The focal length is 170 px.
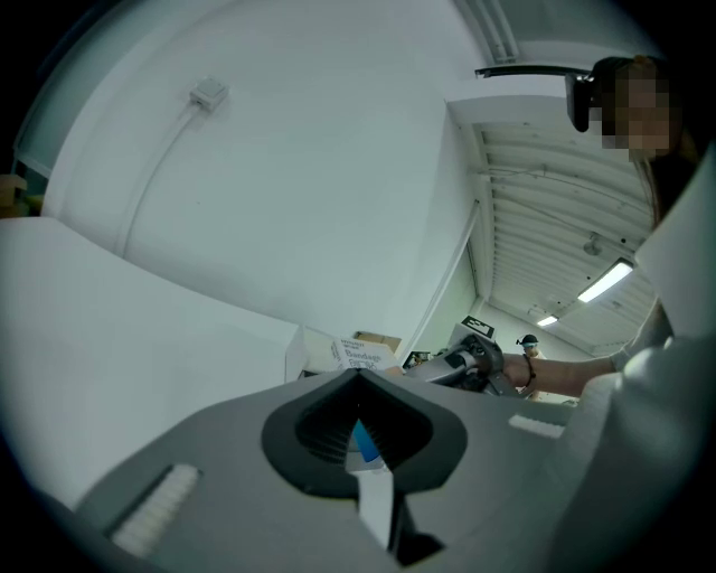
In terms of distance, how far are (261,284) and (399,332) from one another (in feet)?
3.747

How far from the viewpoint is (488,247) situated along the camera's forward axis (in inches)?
86.30

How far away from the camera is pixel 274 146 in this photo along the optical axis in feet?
1.308

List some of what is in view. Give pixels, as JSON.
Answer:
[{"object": "package", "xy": [356, 354]}]

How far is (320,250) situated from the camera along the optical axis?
0.641m

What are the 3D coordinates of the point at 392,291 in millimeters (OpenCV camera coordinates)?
(222, 41, 1060)

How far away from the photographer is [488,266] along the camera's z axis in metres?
2.688

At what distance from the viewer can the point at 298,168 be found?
18.57 inches

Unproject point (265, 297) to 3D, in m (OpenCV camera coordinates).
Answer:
(-0.328, 0.043, 0.563)

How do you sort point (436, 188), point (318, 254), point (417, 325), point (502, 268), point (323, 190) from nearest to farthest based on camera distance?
point (323, 190) < point (318, 254) < point (436, 188) < point (417, 325) < point (502, 268)

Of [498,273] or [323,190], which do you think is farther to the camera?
[498,273]

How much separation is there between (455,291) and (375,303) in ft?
7.026

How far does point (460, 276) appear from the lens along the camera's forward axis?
96.03 inches

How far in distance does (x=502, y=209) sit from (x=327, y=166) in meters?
2.293

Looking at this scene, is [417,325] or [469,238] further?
[469,238]

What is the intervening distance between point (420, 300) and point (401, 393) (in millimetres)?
1407

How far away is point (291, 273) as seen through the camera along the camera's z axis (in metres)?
0.598

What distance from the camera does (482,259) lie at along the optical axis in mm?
2513
